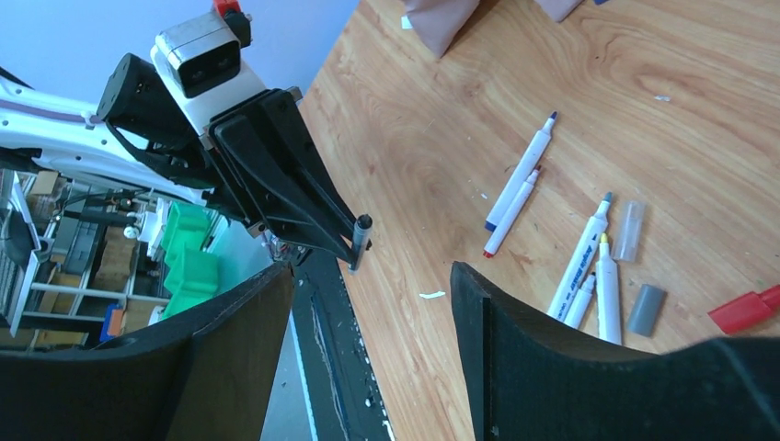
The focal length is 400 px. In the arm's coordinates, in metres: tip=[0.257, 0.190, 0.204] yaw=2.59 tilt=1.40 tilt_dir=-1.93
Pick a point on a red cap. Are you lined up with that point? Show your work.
Red cap: at (749, 310)
Going straight down, the gripper lands at: (582, 332)
Gap right in the picture ≈ 0.090 m
Gap up in the picture ≈ -0.002 m
Picture right, in the arm's axes = (cos(yaw), sin(yaw)) = (cos(2.59), sin(2.59)) = (-0.852, 0.524)
Picture up, in the arm's axes = (-sin(yaw), cos(yaw)) = (-0.524, -0.852)
Move = gap right × picture right + gap up × picture up = 0.090 × (-0.852, 0.524) + (-0.002) × (-0.524, -0.852) = (-0.076, 0.049) m
Goal = tip + move = (0.257, 0.190) + (-0.076, 0.049) = (0.181, 0.239) m
Length of the move = √((-0.076)² + 0.049²) = 0.090 m
Lined up (within 0.02 m)? 0.090 ≥ 0.02, so no
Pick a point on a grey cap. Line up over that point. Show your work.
Grey cap: at (646, 310)
Going straight down, the gripper lands at: (582, 332)
Gap right in the picture ≈ 0.044 m
Gap up in the picture ≈ 0.006 m
Picture right, in the arm's axes = (cos(yaw), sin(yaw)) = (cos(2.59), sin(2.59)) = (-0.852, 0.524)
Picture up, in the arm's axes = (-sin(yaw), cos(yaw)) = (-0.524, -0.852)
Move = gap right × picture right + gap up × picture up = 0.044 × (-0.852, 0.524) + 0.006 × (-0.524, -0.852) = (-0.041, 0.018) m
Goal = tip + move = (0.257, 0.190) + (-0.041, 0.018) = (0.216, 0.208) m
Length of the move = √((-0.041)² + 0.018²) = 0.045 m
Lined up already (within 0.02 m)? 0.045 ≥ 0.02, so no
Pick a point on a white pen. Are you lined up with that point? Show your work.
White pen: at (540, 141)
Going straight down, the gripper lands at: (582, 332)
Gap right in the picture ≈ 0.001 m
Gap up in the picture ≈ 0.151 m
Picture right, in the arm's axes = (cos(yaw), sin(yaw)) = (cos(2.59), sin(2.59)) = (-0.852, 0.524)
Picture up, in the arm's axes = (-sin(yaw), cos(yaw)) = (-0.524, -0.852)
Move = gap right × picture right + gap up × picture up = 0.001 × (-0.852, 0.524) + 0.151 × (-0.524, -0.852) = (-0.080, -0.128) m
Goal = tip + move = (0.257, 0.190) + (-0.080, -0.128) = (0.177, 0.062) m
Length of the move = √((-0.080)² + (-0.128)²) = 0.151 m
Lined up (within 0.02 m)? 0.151 ≥ 0.02, so no
